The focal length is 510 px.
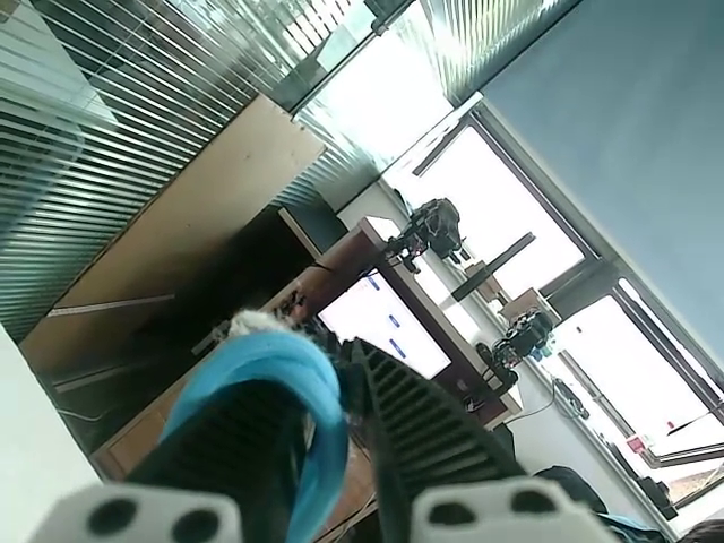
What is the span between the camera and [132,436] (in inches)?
48.07

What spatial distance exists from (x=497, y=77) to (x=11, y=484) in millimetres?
1805

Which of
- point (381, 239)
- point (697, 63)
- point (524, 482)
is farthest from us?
point (697, 63)

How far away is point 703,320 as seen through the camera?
1.695m

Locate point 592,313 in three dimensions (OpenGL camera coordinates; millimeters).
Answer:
(822, -158, -1916)

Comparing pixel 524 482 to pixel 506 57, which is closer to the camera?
pixel 524 482

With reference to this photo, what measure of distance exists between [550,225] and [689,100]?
595 millimetres

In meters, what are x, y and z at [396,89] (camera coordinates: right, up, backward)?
(0.068, 0.519, -1.456)

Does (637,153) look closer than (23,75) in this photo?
No

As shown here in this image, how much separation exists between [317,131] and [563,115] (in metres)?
0.915

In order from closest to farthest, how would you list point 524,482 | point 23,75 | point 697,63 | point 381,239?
point 524,482, point 23,75, point 381,239, point 697,63

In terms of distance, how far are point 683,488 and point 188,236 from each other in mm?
1883

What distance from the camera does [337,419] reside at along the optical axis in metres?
0.113

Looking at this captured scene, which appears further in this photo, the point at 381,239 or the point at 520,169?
the point at 520,169

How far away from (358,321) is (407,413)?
49.64 inches

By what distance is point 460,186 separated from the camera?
2.024 m

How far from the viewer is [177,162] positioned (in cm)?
109.4

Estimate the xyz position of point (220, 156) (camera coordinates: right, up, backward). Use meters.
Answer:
(-0.349, 0.263, -1.169)

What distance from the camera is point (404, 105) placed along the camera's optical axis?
157.1cm

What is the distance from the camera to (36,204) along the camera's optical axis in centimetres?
91.4

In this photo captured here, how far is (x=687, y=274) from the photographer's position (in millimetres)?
1697

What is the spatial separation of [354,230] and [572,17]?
46.97 inches

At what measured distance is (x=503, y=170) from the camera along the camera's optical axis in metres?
1.979
